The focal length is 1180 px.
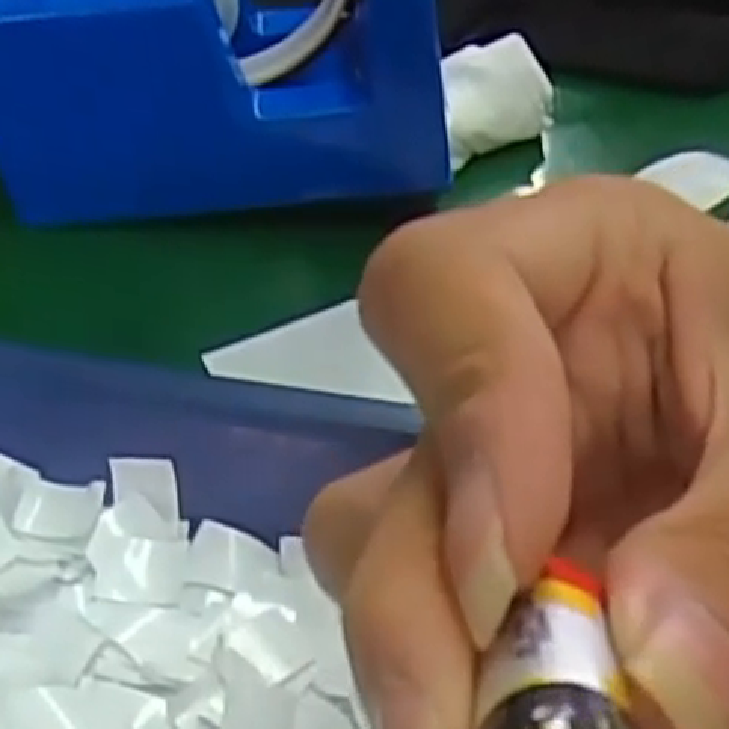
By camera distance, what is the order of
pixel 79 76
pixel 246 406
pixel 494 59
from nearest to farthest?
pixel 246 406
pixel 79 76
pixel 494 59

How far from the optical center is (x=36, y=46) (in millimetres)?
306

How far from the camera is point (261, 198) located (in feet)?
1.139

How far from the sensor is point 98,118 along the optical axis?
0.325 m

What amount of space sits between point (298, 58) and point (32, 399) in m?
0.123

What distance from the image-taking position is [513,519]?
0.369ft

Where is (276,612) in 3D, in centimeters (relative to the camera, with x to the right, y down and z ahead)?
(-1.9, 5.3, 25.8)

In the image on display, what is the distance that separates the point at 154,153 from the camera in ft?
1.096

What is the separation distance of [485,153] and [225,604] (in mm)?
183

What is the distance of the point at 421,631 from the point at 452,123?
10.91 inches

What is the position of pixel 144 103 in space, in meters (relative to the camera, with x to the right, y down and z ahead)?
(-0.061, -0.072, 0.321)

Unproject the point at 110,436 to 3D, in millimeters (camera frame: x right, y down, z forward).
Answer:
(-59, 17, 277)

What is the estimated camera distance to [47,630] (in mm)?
257

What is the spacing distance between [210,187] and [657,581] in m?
0.246

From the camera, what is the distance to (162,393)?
274mm

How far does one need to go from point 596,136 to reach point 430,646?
0.351 metres

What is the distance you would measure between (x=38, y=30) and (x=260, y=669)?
17.0 cm

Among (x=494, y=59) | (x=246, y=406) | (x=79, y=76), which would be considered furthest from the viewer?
(x=494, y=59)

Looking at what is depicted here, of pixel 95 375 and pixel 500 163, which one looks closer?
pixel 95 375

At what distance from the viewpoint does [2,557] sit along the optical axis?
0.863 ft

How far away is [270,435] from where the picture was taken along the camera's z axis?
0.275m

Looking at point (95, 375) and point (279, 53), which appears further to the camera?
point (279, 53)

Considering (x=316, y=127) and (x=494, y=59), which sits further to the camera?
(x=494, y=59)
